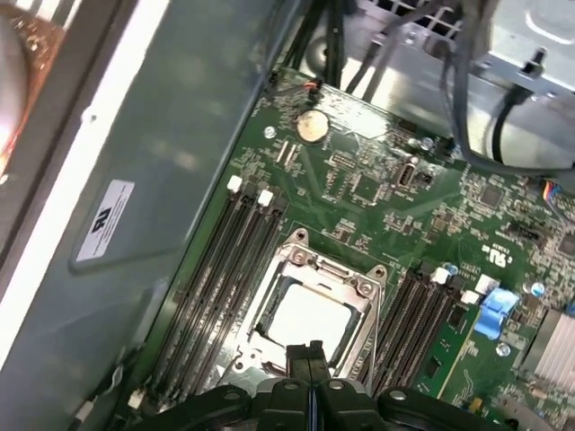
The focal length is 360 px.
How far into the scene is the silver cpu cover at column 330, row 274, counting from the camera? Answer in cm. 22.4 cm
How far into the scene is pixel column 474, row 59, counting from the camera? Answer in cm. 15.7 cm
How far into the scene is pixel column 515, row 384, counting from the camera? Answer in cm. 22.6 cm
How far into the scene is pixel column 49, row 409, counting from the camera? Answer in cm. 15.1 cm
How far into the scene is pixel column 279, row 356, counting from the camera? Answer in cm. 22.5 cm
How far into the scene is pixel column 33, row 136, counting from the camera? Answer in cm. 8.2 cm
